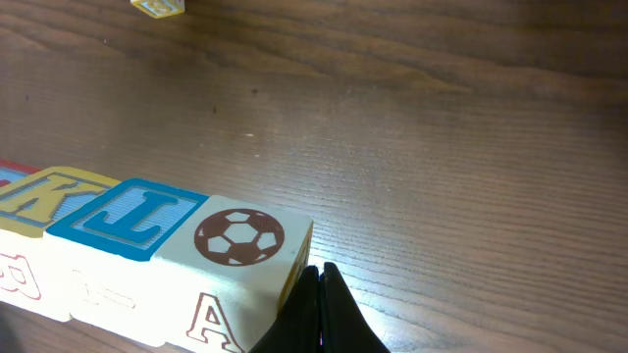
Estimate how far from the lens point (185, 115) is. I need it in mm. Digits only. 267
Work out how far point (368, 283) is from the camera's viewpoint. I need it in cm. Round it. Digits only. 24
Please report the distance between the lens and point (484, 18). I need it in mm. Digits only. 217
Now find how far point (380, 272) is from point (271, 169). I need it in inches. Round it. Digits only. 5
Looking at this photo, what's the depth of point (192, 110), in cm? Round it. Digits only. 27
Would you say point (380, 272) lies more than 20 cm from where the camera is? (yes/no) yes
